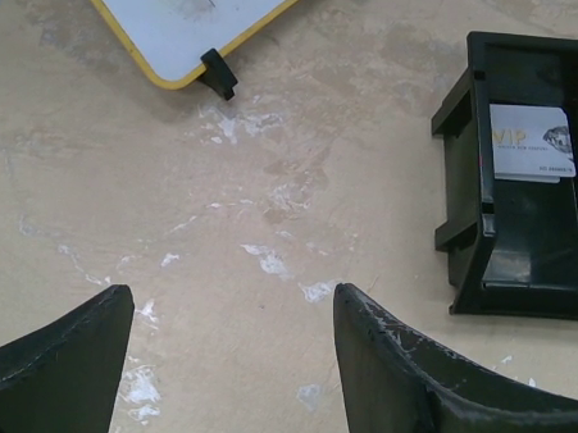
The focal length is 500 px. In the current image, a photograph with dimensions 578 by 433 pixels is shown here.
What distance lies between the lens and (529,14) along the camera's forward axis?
1.436 feet

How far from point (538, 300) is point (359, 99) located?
7.66 inches

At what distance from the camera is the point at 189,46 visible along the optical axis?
358 millimetres

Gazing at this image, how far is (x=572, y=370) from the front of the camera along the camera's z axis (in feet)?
1.148

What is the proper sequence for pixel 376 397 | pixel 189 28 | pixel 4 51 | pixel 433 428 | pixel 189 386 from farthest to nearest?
pixel 4 51
pixel 189 28
pixel 189 386
pixel 376 397
pixel 433 428

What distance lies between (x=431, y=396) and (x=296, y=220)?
29.7 cm

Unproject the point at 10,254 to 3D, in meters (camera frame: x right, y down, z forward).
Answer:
(-0.199, 0.027, 0.343)

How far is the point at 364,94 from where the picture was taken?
0.403 meters

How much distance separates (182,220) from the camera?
14.19 inches

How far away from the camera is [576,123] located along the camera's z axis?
1.279 ft

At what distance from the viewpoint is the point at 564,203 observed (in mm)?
383

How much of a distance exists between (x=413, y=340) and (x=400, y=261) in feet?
0.885

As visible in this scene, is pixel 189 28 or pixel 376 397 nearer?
pixel 376 397

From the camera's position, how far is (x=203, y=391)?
0.327 metres

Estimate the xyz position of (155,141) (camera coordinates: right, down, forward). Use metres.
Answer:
(-0.103, -0.058, 0.377)

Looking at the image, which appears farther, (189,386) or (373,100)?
(373,100)

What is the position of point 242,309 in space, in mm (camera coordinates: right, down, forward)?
(-32, 64, 345)

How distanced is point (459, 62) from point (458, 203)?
0.139m

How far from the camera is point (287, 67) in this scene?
1.329ft

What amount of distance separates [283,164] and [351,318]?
0.265 metres

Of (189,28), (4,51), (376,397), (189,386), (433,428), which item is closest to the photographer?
(433,428)

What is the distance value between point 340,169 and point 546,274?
0.543 feet

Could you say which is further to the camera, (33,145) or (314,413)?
(33,145)
